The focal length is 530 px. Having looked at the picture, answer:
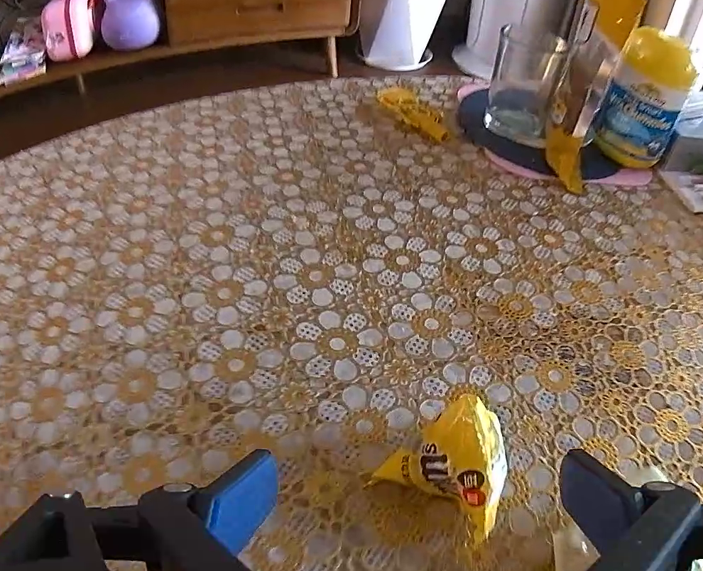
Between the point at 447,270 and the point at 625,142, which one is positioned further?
the point at 625,142

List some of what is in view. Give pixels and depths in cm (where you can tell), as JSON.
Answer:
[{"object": "patterned tablecloth", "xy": [213, 284], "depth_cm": 27.7}, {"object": "glass", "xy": [522, 85]}, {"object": "small yellow candy packet", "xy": [451, 469], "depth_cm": 17.4}]

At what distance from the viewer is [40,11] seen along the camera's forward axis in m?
1.235

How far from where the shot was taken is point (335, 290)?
0.276m

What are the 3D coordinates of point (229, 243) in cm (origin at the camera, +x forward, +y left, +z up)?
(29.8, 7.0, 2.5)

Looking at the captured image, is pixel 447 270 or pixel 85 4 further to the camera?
pixel 85 4

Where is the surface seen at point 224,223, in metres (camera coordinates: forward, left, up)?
(0.310, 0.076, 0.037)

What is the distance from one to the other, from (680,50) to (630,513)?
35.8 cm

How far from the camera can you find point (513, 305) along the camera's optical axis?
0.274m

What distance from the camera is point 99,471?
202mm

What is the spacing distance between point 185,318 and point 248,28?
50.67 inches

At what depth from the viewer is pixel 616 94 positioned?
1.128 feet

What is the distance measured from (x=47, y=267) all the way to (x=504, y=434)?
0.889 ft

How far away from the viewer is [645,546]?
0.217ft

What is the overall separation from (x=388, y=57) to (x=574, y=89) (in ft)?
4.303

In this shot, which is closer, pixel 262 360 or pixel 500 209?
pixel 262 360

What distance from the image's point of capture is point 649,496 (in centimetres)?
9.1

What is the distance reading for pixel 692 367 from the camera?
24.9cm
